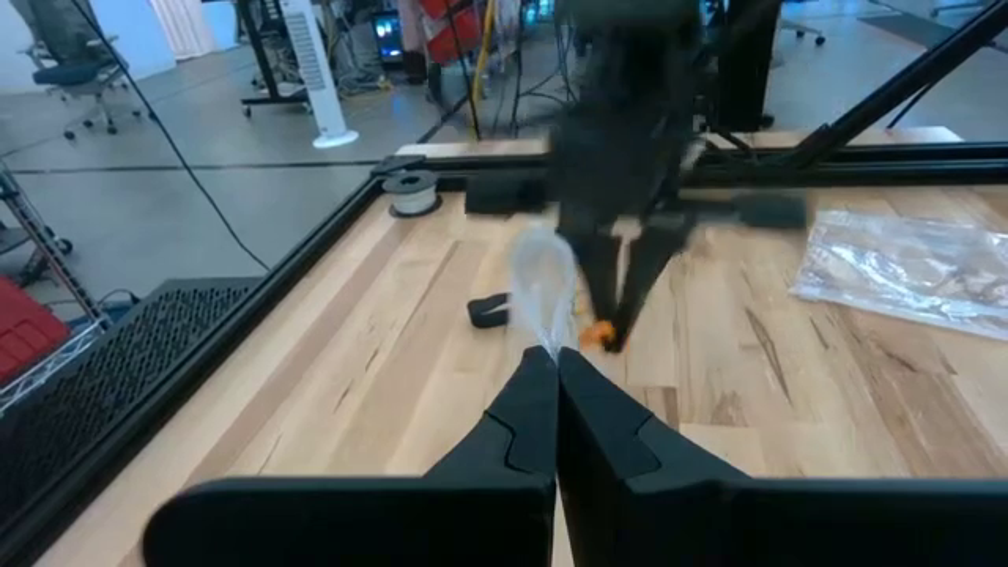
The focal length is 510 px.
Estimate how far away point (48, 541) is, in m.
0.297
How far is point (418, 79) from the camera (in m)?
4.215
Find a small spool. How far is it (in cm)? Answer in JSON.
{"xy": [411, 188], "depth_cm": 61.3}
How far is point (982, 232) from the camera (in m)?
0.456
